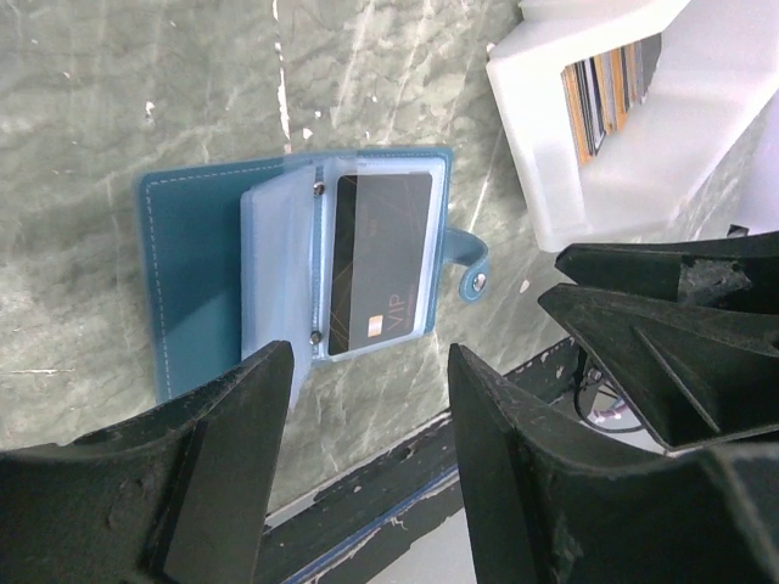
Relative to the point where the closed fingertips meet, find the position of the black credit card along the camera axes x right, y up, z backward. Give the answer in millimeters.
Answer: -4, 58, -68
